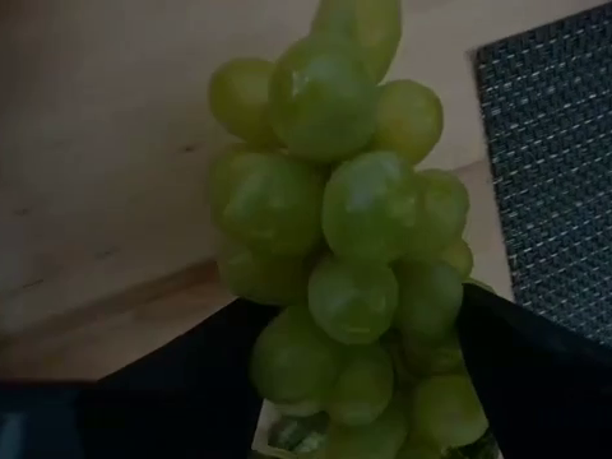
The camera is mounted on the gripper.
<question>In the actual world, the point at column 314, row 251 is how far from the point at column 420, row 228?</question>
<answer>2.1 centimeters</answer>
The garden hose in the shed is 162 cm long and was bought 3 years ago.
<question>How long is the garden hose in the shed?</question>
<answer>162 cm</answer>
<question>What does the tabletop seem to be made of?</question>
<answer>It seems to be made of wood.</answer>
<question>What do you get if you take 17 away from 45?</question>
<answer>Taking 17 away from 45 leaves 28.</answer>
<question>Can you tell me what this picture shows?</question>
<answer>It is a dim close-up of a bunch of green grapes between dark gripper fingers, with a pale brown surface and a dark mat behind.</answer>
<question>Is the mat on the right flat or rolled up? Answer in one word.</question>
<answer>Flat</answer>
